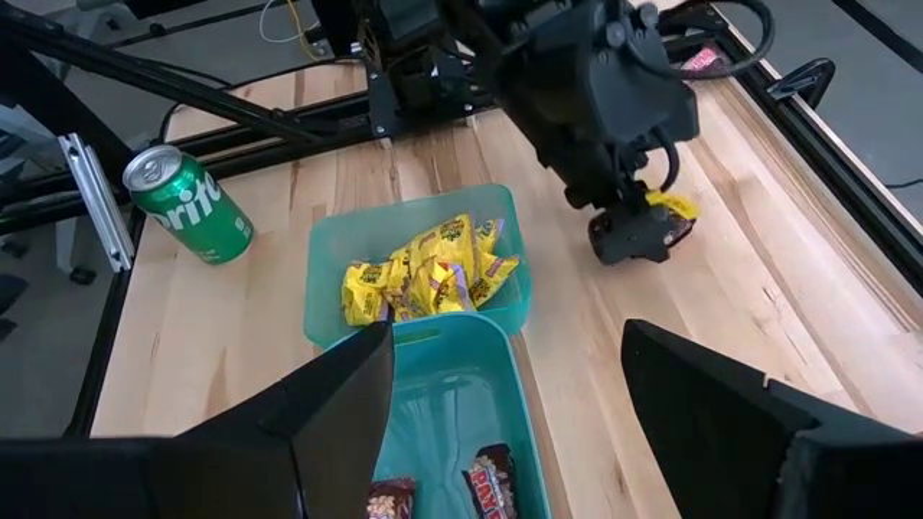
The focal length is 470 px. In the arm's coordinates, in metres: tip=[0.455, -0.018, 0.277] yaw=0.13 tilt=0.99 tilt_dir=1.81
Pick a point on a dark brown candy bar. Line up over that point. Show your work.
Dark brown candy bar: pixel (488, 477)
Where the gripper would land: (545, 488)
Offset right in the picture ≈ -0.042 m
Offset up in the picture ≈ 0.020 m
Picture right, in the arm's axes = (cos(yaw), sin(yaw)) = (cos(0.13), sin(0.13)) = (0.992, 0.130)
Picture up, in the arm's axes = (-sin(yaw), cos(yaw)) = (-0.130, 0.992)
Move = offset right * picture right + offset up * picture up = -0.042 * (0.992, 0.130) + 0.020 * (-0.130, 0.992) = (-0.044, 0.014) m
New position = tip + move = (0.455, -0.018) + (-0.044, 0.014) = (0.411, -0.004) m
Length of the move = sqrt((-0.044)^2 + 0.014^2) = 0.046 m
Already lined up (within 0.02 m)? 0.046 >= 0.02, so no
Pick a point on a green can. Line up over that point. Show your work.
Green can: pixel (175, 189)
Where the gripper would land: (545, 488)
Offset right in the picture ≈ -0.305 m
Offset up in the picture ≈ 0.245 m
Picture right, in the arm's axes = (cos(yaw), sin(yaw)) = (cos(0.13), sin(0.13)) = (0.992, 0.130)
Picture up, in the arm's axes = (-sin(yaw), cos(yaw)) = (-0.130, 0.992)
Move = offset right * picture right + offset up * picture up = -0.305 * (0.992, 0.130) + 0.245 * (-0.130, 0.992) = (-0.334, 0.203) m
New position = tip + move = (0.455, -0.018) + (-0.334, 0.203) = (0.121, 0.185) m
Length of the move = sqrt((-0.334)^2 + 0.203^2) = 0.391 m
Already lined up (within 0.02 m)? 0.391 >= 0.02, so no
